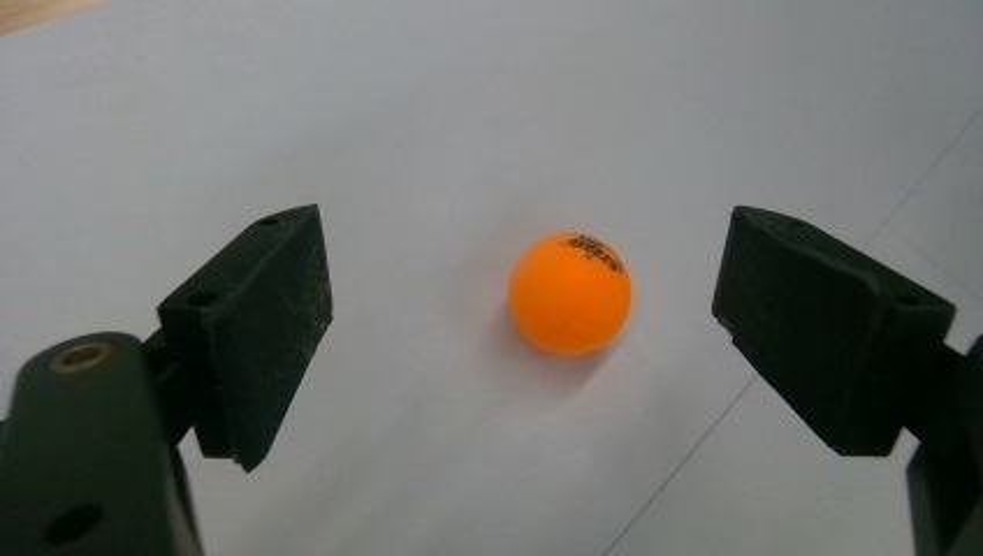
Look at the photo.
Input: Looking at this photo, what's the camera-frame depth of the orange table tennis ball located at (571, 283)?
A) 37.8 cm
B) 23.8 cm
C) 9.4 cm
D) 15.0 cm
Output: D) 15.0 cm
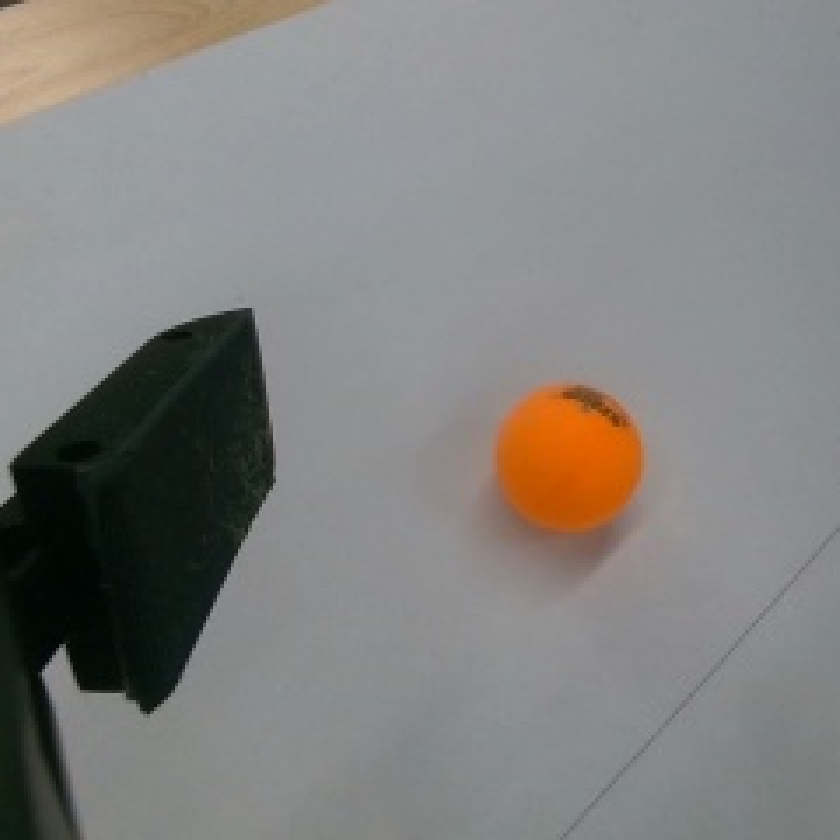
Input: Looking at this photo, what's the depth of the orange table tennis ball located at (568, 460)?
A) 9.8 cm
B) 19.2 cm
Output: B) 19.2 cm
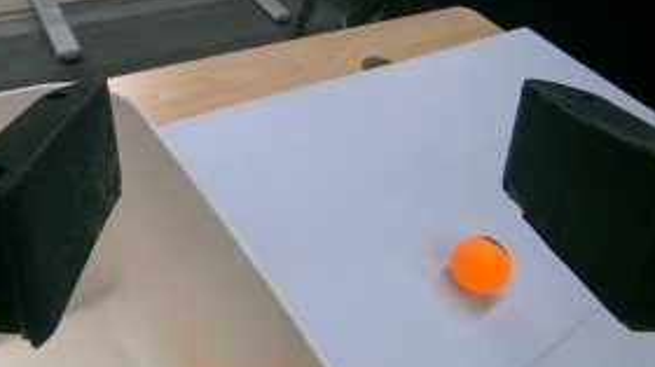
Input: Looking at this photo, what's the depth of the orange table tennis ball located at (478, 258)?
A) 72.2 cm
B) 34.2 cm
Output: B) 34.2 cm
